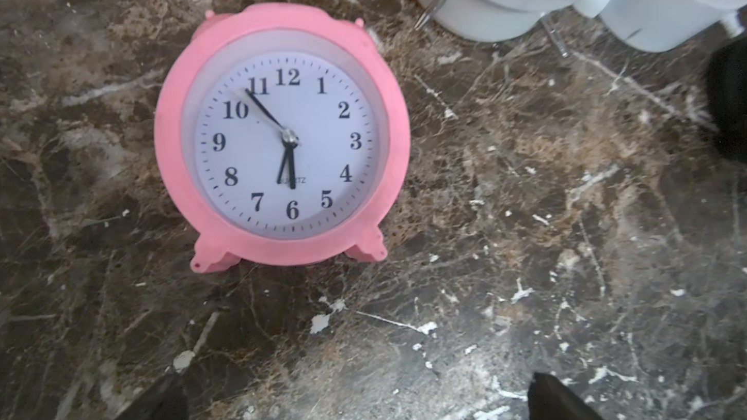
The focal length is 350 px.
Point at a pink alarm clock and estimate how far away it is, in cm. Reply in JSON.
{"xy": [285, 126], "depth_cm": 15.7}
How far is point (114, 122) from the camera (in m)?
0.169
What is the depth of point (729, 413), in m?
0.205
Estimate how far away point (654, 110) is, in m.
0.228
